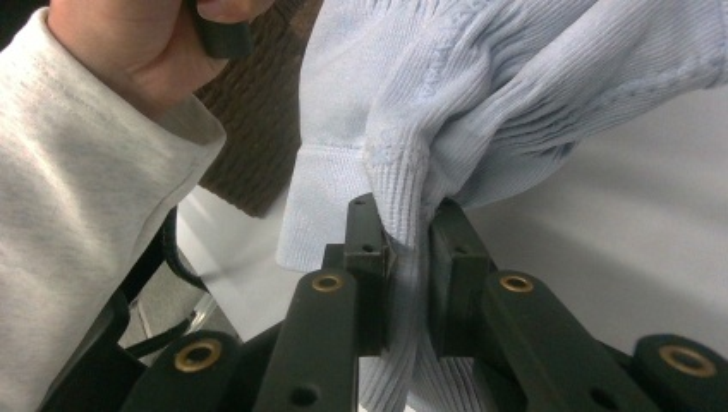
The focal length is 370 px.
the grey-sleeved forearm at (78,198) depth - 18.4cm.
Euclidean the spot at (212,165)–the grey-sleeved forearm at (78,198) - 12.9cm.
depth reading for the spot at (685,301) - 16.1cm.
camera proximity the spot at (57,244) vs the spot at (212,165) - The spot at (57,244).
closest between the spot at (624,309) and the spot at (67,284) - The spot at (624,309).
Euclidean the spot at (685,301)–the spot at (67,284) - 30.3cm.
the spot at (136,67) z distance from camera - 17.6cm.
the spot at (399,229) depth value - 8.8cm.
